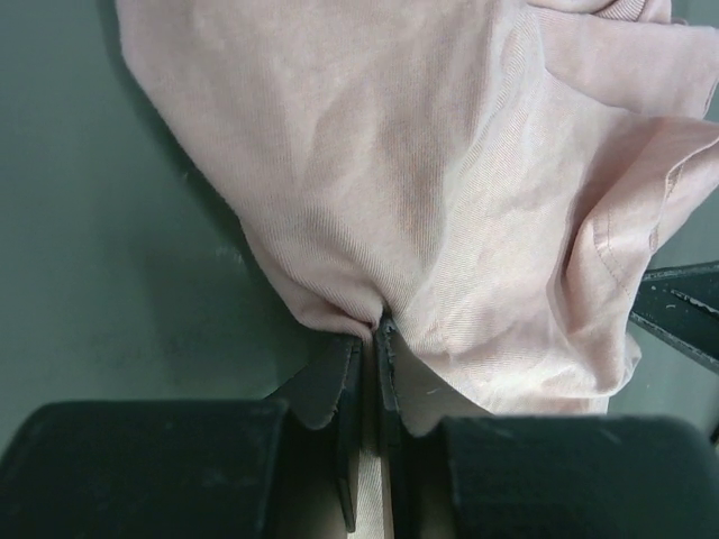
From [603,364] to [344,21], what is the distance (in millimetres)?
184

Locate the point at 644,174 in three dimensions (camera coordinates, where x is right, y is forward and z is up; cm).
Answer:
(12.0, 18.7, 4.1)

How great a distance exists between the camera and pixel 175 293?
0.11 metres

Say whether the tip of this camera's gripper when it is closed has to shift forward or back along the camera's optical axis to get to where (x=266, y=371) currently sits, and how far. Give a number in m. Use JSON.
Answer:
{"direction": "back", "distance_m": 0.019}

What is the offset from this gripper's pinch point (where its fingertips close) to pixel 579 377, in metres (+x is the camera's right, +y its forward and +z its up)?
(0.097, 0.050, -0.030)

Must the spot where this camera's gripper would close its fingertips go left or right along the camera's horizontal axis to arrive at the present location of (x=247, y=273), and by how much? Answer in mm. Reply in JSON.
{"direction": "left", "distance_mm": 33}

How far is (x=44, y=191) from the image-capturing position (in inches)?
3.49

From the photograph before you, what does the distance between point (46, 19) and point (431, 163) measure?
3.72 inches

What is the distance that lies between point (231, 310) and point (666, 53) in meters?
0.22

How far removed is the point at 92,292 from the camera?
0.322 ft

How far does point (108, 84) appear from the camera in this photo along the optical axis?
0.09 m

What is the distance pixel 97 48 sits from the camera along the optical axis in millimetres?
88

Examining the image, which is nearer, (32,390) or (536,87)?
(32,390)

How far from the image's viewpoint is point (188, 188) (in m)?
0.10

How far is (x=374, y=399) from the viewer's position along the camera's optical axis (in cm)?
12.0

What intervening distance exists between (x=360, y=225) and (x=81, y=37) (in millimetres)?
73

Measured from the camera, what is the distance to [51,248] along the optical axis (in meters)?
0.09

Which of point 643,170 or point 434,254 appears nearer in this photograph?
point 434,254

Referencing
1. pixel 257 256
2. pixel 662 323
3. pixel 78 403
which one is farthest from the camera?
pixel 662 323

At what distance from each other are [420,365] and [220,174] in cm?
6.4

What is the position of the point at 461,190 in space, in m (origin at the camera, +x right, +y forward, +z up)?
(0.032, 0.144, 0.026)

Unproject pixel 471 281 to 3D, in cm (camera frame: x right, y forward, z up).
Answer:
(3.8, 15.9, -0.4)

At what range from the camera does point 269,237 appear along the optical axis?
11.1cm

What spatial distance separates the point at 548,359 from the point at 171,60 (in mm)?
171

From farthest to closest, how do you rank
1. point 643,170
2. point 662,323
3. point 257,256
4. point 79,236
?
1. point 662,323
2. point 643,170
3. point 257,256
4. point 79,236

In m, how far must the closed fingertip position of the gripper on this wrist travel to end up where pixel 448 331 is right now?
0.03
